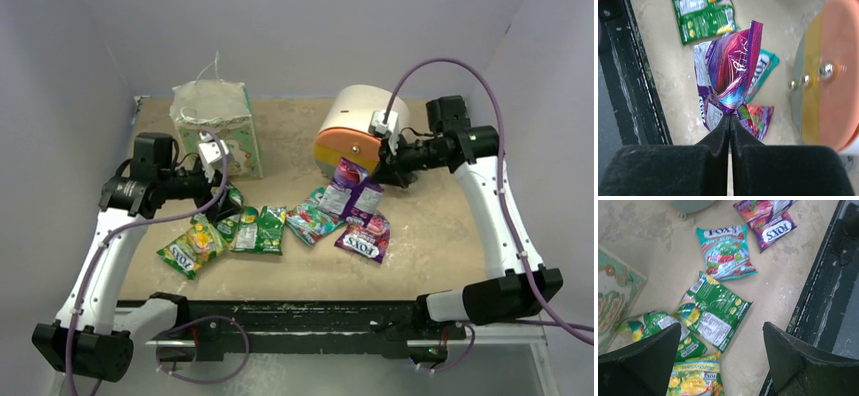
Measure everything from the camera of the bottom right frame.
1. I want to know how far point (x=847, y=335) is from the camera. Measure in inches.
16.5 inches
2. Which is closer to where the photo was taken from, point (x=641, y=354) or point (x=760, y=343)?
point (x=641, y=354)
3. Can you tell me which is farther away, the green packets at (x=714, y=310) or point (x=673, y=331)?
the green packets at (x=714, y=310)
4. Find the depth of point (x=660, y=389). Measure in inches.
4.1 inches
